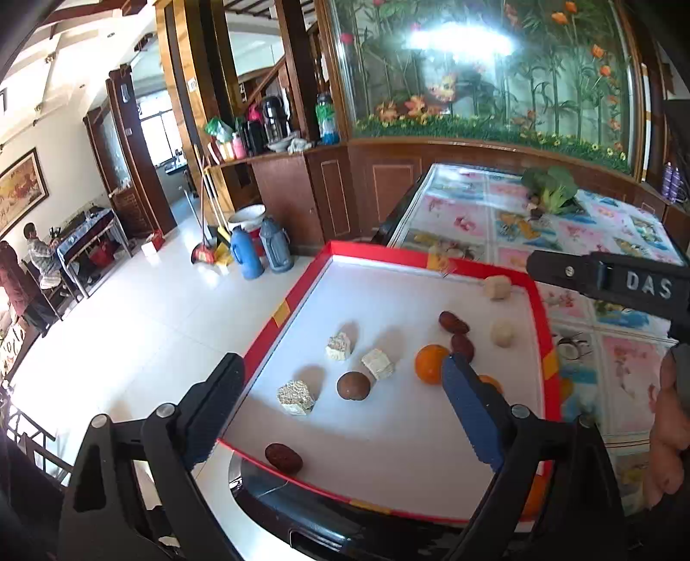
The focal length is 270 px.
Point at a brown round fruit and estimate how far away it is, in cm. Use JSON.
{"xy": [353, 385], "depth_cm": 19.0}
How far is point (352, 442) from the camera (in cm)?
17.0
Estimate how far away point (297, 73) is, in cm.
115.0
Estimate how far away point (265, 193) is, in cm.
160.3
